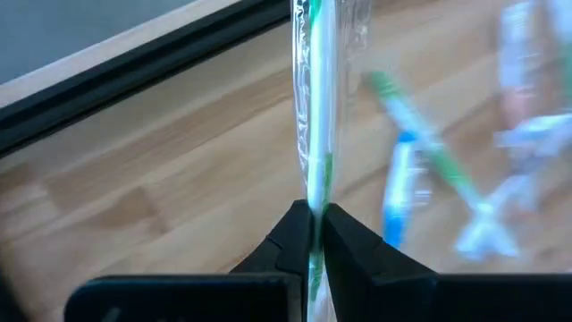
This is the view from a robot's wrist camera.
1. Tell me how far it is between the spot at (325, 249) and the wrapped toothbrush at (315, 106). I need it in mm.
46 mm or so.
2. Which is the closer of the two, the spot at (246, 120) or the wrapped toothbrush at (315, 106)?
The wrapped toothbrush at (315, 106) sits closer.
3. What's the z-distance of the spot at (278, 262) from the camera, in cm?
Its depth is about 6.3 cm.
